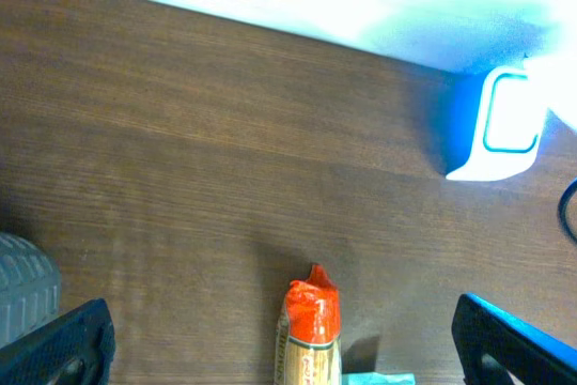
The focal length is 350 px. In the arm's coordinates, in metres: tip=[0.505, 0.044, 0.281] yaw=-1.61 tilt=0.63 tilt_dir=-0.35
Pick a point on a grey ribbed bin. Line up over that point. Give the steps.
Grey ribbed bin: pixel (0, 276)
Going straight down, the gripper lands at: (224, 259)
Error right in the picture ≈ -0.155 m
Error up in the picture ≈ -0.006 m
Picture right, in the arm's axes = (cos(yaw), sin(yaw)) = (cos(-1.61), sin(-1.61)) = (-0.039, -0.999)
Picture up, in the arm's axes = (-sin(yaw), cos(yaw)) = (0.999, -0.039)
Move = error right × picture right + error up × picture up = -0.155 × (-0.039, -0.999) + (-0.006) × (0.999, -0.039) = (0.000, 0.155) m
New position = tip + move = (0.505, 0.044) + (0.000, 0.155) = (0.505, 0.199) m
Length of the move = √(0.000² + 0.155²) = 0.155 m
Lined up before moving (within 0.02 m)? 0.155 ≥ 0.02, so no
